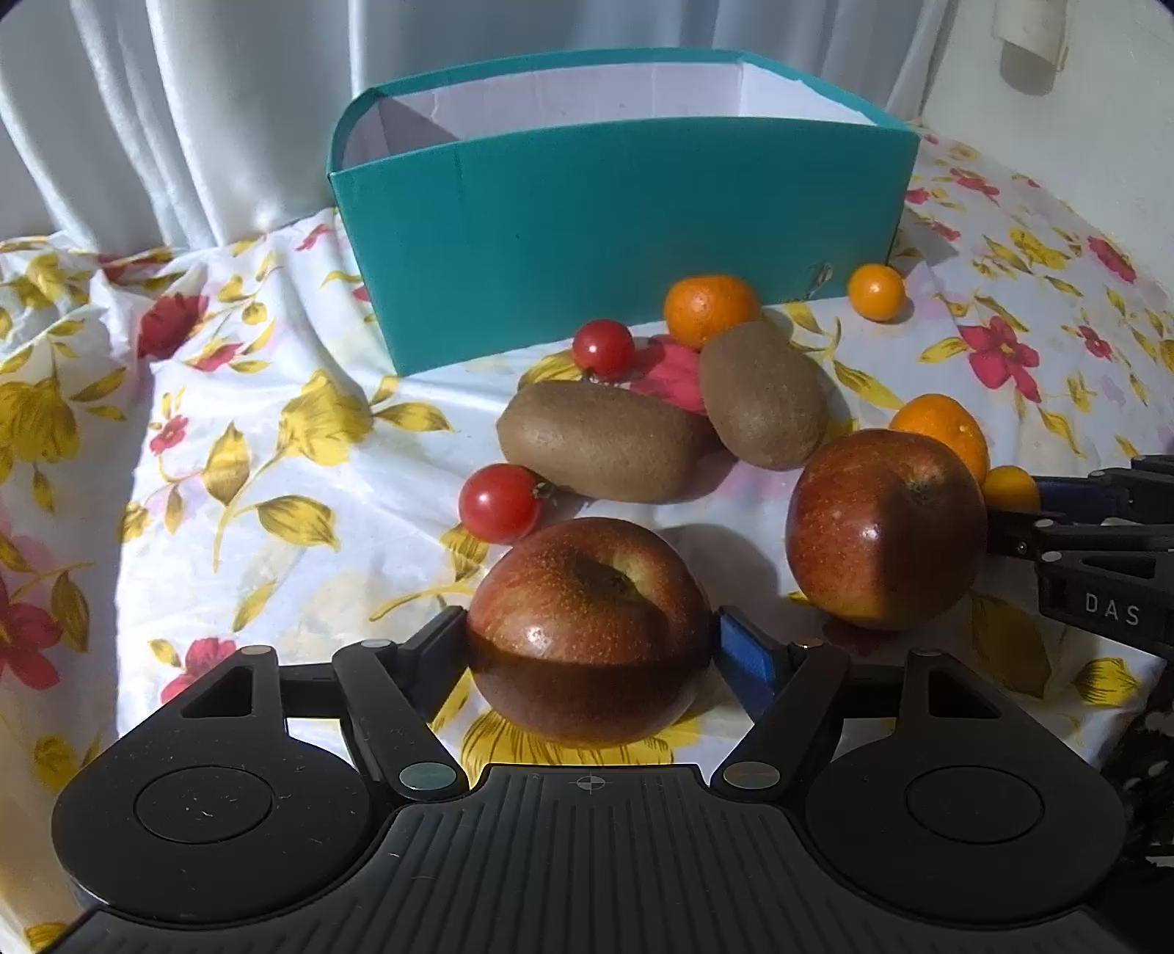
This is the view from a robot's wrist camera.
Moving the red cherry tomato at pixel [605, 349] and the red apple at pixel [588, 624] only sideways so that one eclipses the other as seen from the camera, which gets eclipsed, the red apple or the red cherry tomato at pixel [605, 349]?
The red cherry tomato.

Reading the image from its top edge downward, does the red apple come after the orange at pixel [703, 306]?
Yes.

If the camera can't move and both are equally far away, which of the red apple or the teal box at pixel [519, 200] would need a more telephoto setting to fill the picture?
The red apple.

